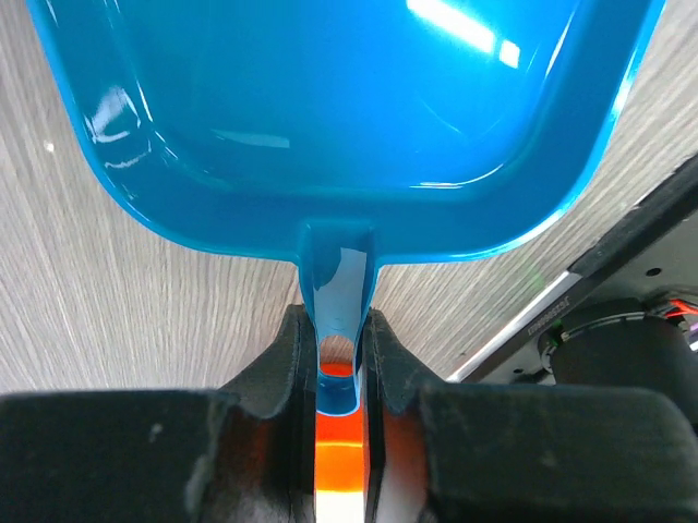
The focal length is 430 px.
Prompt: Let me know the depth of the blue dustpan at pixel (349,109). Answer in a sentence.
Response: The distance from the camera to the blue dustpan at pixel (349,109) is 11.6 cm.

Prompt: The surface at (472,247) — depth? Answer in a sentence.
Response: Measured from the camera, the surface at (472,247) is 10.4 cm away.

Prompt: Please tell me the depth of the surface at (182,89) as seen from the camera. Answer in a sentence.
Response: From the lens, the surface at (182,89) is about 11.1 cm away.

